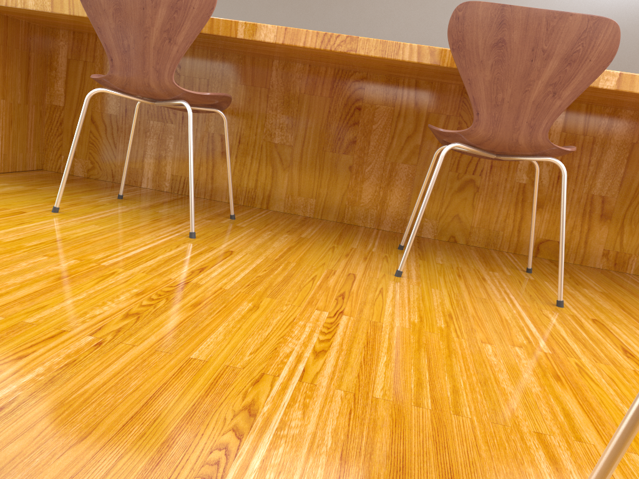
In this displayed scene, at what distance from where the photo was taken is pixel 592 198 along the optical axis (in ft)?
6.42

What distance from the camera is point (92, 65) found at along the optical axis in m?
2.16

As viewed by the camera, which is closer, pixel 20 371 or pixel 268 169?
pixel 20 371

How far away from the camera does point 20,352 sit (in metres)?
0.73

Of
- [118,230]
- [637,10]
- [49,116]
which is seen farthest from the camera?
[49,116]

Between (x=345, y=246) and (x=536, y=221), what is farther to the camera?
(x=536, y=221)

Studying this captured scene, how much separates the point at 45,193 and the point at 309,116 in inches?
37.2

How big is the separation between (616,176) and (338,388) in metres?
1.60

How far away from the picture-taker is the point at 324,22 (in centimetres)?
204

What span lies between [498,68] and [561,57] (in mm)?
142

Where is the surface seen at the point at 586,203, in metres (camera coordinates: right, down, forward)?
(0.95, -0.13, 1.96)

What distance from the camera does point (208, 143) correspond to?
214cm

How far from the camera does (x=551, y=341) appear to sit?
3.64 ft

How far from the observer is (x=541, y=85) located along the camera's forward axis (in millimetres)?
1313

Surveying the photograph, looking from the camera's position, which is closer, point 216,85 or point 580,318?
point 580,318

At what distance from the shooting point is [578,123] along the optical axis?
192 cm

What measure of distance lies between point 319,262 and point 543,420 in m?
0.77

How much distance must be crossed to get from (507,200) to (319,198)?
690mm

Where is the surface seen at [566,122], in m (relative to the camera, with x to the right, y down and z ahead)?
(0.86, -0.41, 1.92)

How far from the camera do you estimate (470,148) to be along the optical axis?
55.9 inches

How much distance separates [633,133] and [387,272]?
1.09 meters

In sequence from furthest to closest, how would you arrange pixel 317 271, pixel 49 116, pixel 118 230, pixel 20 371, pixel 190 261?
pixel 49 116, pixel 118 230, pixel 317 271, pixel 190 261, pixel 20 371

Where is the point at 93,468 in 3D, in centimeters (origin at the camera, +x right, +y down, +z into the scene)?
(-22, 22, 53)
